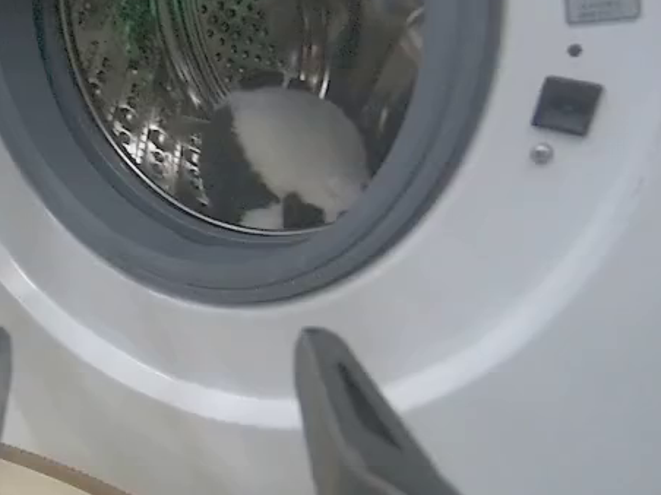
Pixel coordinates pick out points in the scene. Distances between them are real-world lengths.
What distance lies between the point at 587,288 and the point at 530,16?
0.384 feet

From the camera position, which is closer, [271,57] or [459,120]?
[459,120]

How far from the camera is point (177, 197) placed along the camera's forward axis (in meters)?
0.621

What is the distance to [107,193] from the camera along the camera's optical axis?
0.518 meters

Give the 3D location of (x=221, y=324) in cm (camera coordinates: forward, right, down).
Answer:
(46.5, -7.0, 5.0)

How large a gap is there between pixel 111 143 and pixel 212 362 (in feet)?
0.679

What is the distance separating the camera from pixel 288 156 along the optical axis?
25.04 inches

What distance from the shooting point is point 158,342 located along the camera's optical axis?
1.623 feet

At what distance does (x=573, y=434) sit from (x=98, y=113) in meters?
0.401

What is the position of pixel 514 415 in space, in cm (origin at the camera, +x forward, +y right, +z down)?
(38.1, 8.8, 8.4)

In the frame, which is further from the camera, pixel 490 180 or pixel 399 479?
pixel 490 180

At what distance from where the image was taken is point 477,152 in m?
0.362

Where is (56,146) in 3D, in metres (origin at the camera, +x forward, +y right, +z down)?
(0.497, -0.196, -0.076)

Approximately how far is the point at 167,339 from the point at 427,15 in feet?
0.879

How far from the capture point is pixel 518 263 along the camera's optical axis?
0.370m

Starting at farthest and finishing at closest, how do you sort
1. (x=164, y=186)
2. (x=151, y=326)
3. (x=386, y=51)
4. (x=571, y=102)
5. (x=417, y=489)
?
(x=386, y=51), (x=164, y=186), (x=151, y=326), (x=571, y=102), (x=417, y=489)

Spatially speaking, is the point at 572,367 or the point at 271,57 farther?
the point at 271,57

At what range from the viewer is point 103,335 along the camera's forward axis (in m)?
0.516

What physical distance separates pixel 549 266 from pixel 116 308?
288 mm

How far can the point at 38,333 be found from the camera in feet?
1.718

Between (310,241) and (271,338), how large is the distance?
7.2 centimetres

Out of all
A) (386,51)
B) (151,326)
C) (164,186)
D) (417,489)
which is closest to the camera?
(417,489)

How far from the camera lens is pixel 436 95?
14.01 inches
